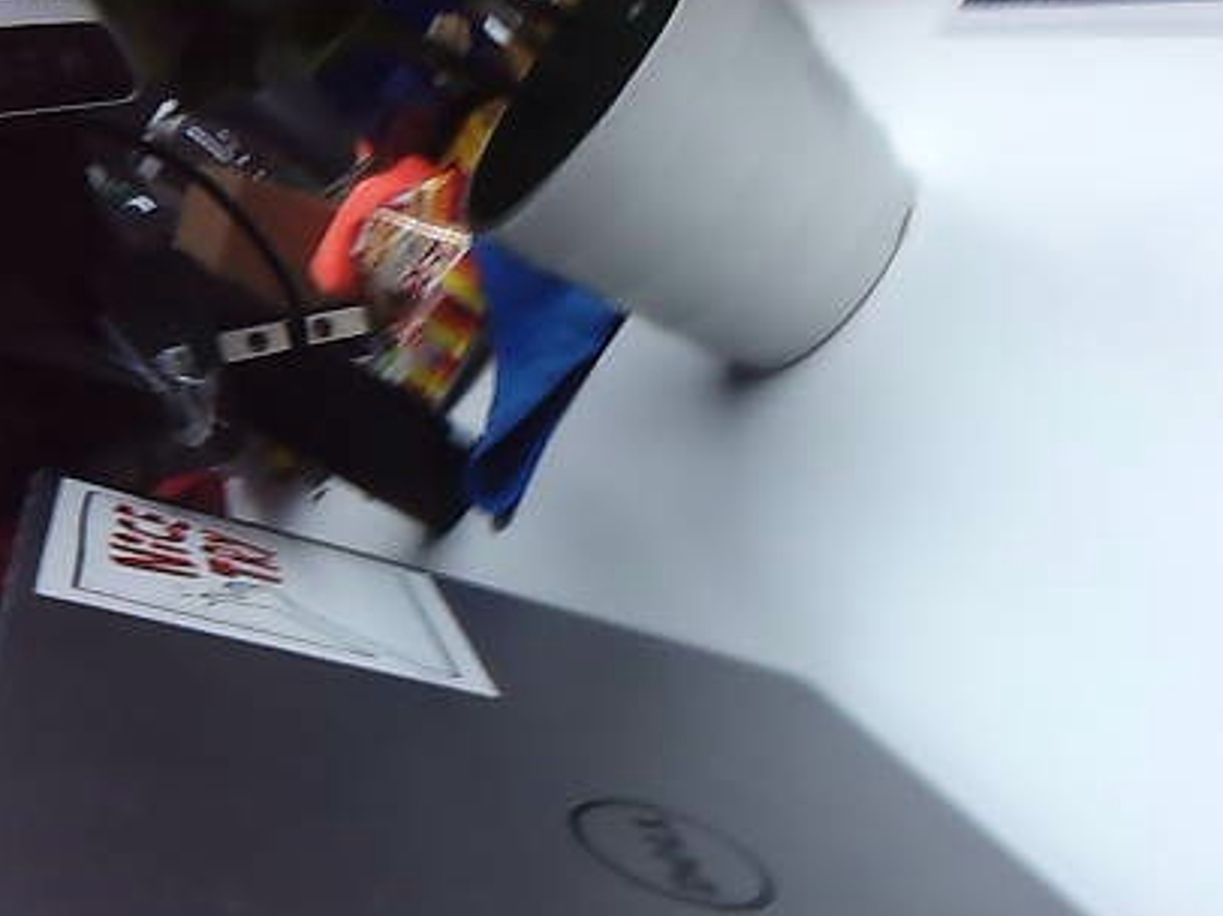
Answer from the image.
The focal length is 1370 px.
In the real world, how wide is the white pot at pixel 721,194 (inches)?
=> Close to 6.5 in.
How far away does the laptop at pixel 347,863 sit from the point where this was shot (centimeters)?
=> Close to 19.2 cm.
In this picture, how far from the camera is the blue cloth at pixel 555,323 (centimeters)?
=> Looks like 81.2 cm.
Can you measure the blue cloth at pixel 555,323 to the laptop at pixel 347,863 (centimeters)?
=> Just about 65.0 cm.
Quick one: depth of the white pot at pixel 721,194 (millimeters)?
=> Approximately 508 mm.
